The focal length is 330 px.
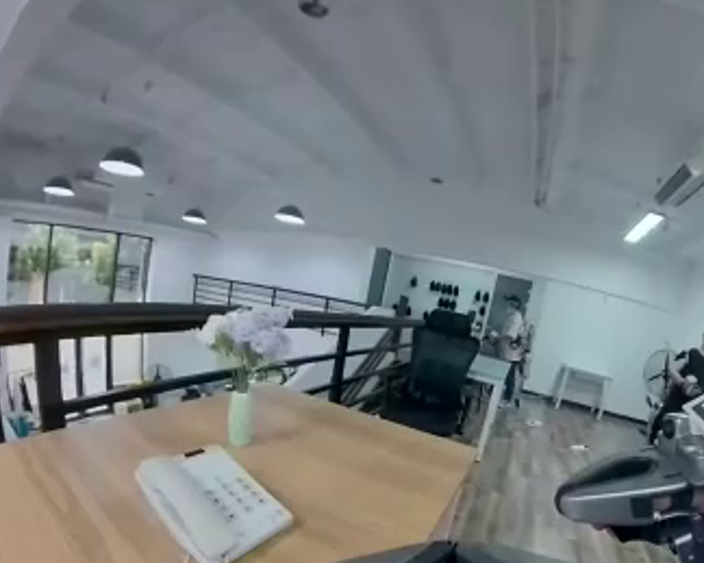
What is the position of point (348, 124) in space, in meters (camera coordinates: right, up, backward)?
(-0.116, 2.240, -4.889)

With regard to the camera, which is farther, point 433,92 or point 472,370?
point 433,92

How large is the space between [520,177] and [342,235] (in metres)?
3.402

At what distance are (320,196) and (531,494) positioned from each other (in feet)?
21.047

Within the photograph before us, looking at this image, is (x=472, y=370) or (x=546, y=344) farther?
(x=546, y=344)

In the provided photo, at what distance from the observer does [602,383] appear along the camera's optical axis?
411.7 centimetres

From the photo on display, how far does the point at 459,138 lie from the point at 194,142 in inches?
165.63

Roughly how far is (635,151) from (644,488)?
167.41 inches

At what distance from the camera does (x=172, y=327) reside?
3.275 feet

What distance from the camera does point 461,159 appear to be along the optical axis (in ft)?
16.051

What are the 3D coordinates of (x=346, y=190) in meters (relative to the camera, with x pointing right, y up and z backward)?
(-0.136, 1.784, -6.795)

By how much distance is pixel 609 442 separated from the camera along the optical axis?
2881mm

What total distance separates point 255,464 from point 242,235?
739.1 centimetres

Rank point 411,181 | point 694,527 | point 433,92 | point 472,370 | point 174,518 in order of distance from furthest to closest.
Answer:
point 411,181 → point 433,92 → point 472,370 → point 174,518 → point 694,527

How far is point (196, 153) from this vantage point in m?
6.019

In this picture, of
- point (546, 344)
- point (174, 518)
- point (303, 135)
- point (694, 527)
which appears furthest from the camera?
point (303, 135)

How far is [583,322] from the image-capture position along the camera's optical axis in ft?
14.926

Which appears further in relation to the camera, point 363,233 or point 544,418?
point 363,233

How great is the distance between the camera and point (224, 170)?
664.9 cm

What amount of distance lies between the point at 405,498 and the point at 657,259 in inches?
239.86

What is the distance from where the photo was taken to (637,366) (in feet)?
12.713

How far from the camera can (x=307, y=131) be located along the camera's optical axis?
5324 mm

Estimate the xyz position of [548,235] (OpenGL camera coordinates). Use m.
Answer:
(3.259, 0.959, -5.127)
